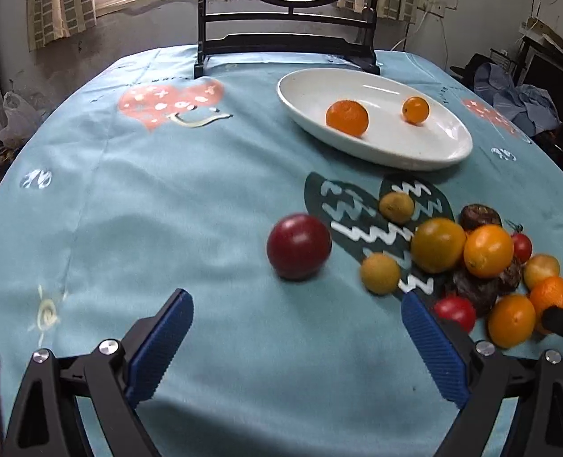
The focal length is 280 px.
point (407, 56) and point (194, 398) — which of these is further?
point (407, 56)

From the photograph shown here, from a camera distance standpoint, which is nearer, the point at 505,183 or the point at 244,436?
the point at 244,436

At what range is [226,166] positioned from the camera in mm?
243

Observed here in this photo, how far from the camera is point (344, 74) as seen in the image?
14.85 inches

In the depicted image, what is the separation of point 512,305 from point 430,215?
0.115 m

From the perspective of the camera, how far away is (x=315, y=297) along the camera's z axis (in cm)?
16.7

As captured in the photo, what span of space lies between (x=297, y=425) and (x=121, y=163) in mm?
265

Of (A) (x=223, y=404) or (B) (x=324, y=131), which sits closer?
(A) (x=223, y=404)

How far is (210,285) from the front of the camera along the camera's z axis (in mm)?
167

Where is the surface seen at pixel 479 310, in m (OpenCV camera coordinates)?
(0.133, 0.058, 0.145)

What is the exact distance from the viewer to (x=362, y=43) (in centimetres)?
48.0

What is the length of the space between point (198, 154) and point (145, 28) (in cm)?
102.5

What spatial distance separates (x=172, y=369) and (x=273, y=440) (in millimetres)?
66

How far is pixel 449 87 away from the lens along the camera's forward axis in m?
0.466

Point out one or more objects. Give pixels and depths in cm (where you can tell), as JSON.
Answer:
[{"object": "white oval dish", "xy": [438, 154]}, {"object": "large tangerine", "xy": [551, 294]}, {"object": "smaller orange fruit", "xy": [416, 109], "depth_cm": 31.4}, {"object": "dark red plum", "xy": [298, 245], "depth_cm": 15.6}]

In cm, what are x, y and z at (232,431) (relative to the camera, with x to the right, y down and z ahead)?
(-2.4, 9.6, 10.2)

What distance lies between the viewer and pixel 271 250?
16.2 centimetres

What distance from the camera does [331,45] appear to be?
1.541 ft
